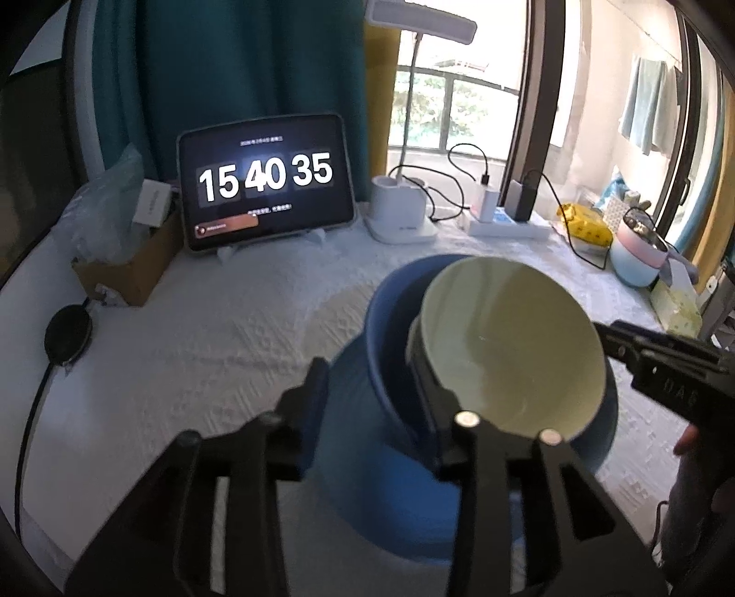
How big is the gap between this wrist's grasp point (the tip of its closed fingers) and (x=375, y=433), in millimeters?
64

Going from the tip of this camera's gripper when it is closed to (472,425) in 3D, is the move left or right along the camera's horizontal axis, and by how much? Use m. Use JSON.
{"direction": "right", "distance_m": 0.031}

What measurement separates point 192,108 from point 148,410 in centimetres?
41.3

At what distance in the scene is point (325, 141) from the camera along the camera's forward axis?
1.189ft

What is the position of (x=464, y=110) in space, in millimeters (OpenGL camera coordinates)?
(716, 1341, -1610)

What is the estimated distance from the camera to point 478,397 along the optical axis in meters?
0.142

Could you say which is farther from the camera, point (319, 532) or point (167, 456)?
point (319, 532)

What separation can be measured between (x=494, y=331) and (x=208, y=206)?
0.360m

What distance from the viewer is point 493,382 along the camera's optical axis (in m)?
0.149

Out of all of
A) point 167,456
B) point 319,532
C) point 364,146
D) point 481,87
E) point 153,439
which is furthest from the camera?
point 481,87

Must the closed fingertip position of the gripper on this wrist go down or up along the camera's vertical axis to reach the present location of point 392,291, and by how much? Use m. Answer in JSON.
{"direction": "up", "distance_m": 0.037}

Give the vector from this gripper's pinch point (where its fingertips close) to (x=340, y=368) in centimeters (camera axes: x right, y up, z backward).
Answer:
(-1.6, -1.3, -5.4)

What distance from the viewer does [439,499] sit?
140 mm

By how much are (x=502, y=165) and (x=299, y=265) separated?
6.899ft

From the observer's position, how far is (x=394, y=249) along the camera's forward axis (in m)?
0.384

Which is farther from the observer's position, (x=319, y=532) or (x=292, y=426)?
(x=319, y=532)

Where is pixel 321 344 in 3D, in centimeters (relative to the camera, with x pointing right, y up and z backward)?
(-4.0, -4.4, -25.6)

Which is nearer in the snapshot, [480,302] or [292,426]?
[292,426]

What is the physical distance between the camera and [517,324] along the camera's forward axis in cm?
16.1

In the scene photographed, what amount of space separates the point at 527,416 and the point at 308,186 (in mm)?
369

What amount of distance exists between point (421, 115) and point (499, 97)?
65.3cm

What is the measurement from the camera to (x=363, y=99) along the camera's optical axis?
0.337m

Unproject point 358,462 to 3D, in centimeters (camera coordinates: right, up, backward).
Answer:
(-0.4, -10.0, -14.9)

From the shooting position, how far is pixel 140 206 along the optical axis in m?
0.229

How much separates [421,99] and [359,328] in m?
1.918

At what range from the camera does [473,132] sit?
1.740 m

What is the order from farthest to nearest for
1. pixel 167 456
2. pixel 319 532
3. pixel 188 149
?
1. pixel 188 149
2. pixel 319 532
3. pixel 167 456
